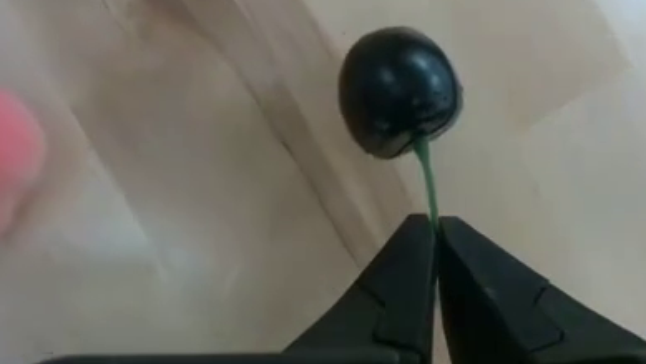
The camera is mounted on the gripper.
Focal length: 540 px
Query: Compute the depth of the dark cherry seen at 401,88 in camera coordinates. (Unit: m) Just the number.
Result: 0.116
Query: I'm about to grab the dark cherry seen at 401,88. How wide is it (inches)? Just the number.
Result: 1.1
